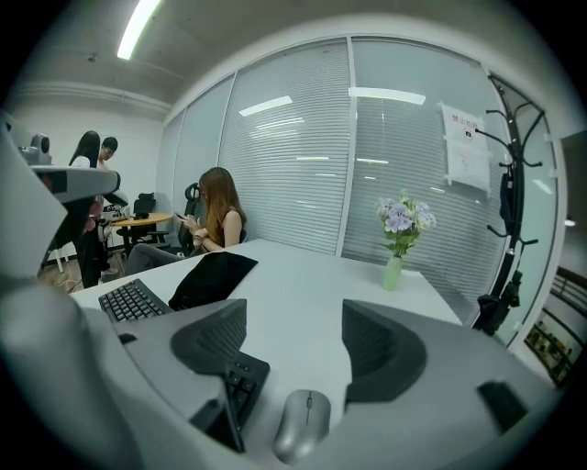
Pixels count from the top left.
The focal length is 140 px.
Which is closer to the camera if you compare point (366,292) and point (339,192)?
(A) point (366,292)
(B) point (339,192)
=> A
Which is closer to the camera if you compare point (205,296) and point (366,136)?
(A) point (366,136)
(B) point (205,296)
=> B
Which is closer to the camera if you compare point (254,213) and point (296,145)?
(A) point (254,213)
(B) point (296,145)
=> B
